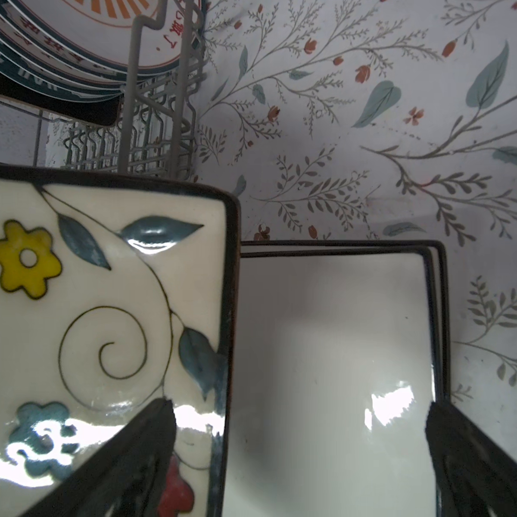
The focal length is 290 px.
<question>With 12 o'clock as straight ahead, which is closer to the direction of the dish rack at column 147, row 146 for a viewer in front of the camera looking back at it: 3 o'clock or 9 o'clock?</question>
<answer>3 o'clock</answer>
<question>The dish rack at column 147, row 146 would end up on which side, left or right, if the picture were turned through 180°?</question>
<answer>right</answer>
